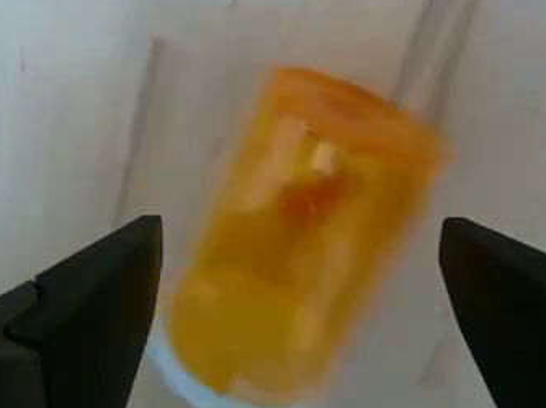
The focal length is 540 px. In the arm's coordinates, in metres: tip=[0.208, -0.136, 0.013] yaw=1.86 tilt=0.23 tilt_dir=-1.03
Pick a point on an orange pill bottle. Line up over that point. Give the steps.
Orange pill bottle: pixel (291, 234)
Where the gripper would land: (308, 214)
Offset right in the image ≈ -0.003 m
Offset up in the image ≈ -0.004 m
Image right, in the arm's axes = (cos(yaw), sin(yaw)) = (cos(1.86), sin(1.86)) = (-0.285, 0.958)
Image up, in the arm's axes = (-sin(yaw), cos(yaw)) = (-0.958, -0.285)
Move = offset right × image right + offset up × image up = -0.003 × (-0.285, 0.958) + (-0.004) × (-0.958, -0.285) = (0.005, -0.002) m
Target = tip + move = (0.208, -0.136) + (0.005, -0.002) = (0.213, -0.138) m
Distance to move = √(0.005² + (-0.002)²) = 0.005 m
Lined up already (within 0.02 m)? 0.005 < 0.02, so yes
